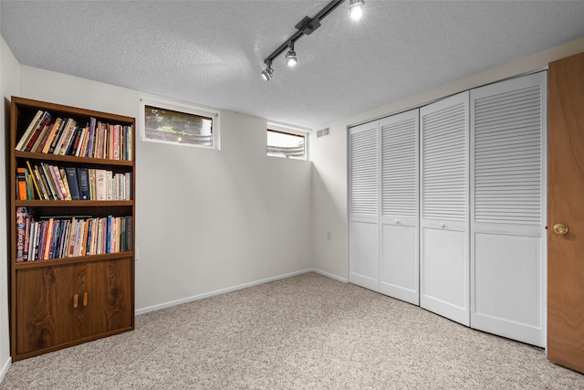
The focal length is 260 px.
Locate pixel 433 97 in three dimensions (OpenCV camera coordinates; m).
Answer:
(1.53, -1.05, 2.84)

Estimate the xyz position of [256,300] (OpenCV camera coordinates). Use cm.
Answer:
(-42, 126, 314)

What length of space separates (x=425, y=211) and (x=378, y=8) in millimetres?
2102

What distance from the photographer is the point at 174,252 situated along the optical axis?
3.04 meters

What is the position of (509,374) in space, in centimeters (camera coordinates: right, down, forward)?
(151, 124, 183)

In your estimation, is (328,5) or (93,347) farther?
(93,347)

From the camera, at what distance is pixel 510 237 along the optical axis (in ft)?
7.49

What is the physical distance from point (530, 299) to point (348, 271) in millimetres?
2012

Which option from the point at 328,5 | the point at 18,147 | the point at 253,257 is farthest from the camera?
the point at 253,257

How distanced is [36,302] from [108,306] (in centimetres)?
48

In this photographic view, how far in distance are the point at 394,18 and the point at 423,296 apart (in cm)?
269

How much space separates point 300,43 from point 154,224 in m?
2.34

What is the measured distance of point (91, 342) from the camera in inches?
87.8

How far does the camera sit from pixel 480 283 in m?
2.45

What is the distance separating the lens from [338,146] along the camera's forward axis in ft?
13.0

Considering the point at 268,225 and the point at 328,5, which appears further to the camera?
the point at 268,225

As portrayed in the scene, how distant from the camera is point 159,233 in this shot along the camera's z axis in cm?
293

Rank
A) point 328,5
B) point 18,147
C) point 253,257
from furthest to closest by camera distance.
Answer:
point 253,257
point 18,147
point 328,5

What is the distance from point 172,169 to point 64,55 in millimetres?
1306

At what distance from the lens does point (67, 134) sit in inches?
86.9

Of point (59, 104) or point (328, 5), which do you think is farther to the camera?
point (59, 104)

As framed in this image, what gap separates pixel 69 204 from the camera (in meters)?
2.17

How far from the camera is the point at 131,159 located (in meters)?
2.47
